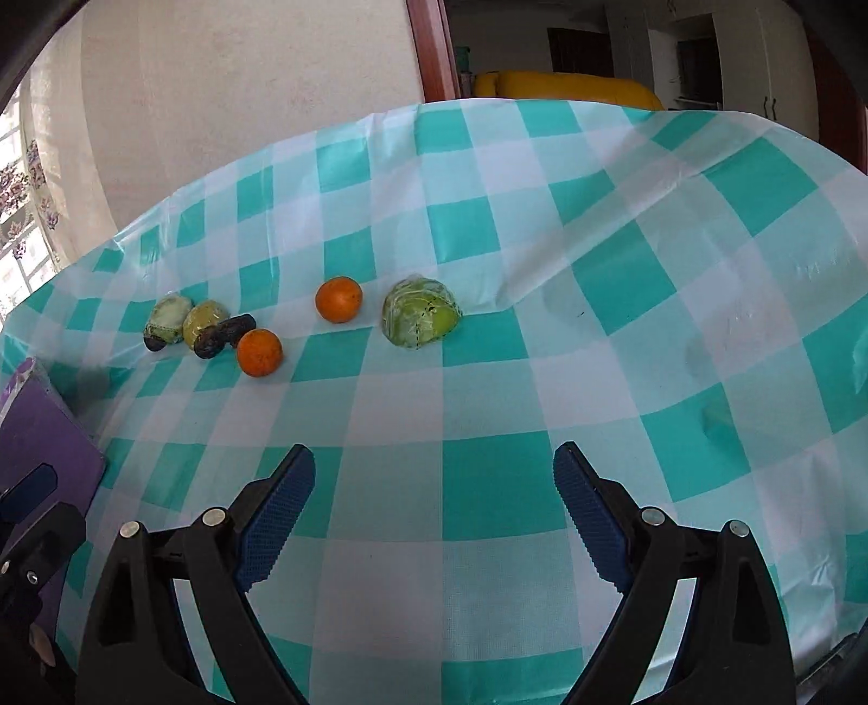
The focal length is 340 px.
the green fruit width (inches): 2
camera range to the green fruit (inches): 9
